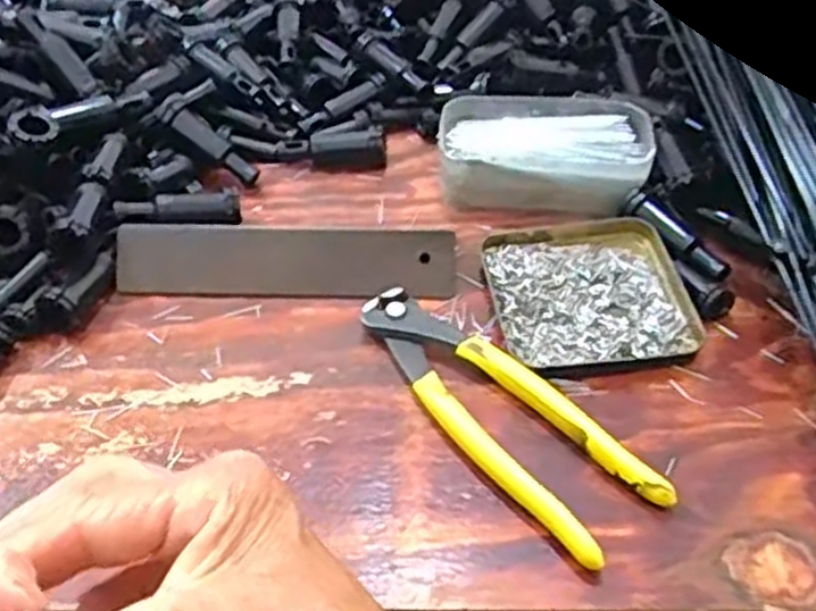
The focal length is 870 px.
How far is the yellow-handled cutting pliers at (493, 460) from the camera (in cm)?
39.4
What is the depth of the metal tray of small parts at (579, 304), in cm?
44.9
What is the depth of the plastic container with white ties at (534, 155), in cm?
51.0
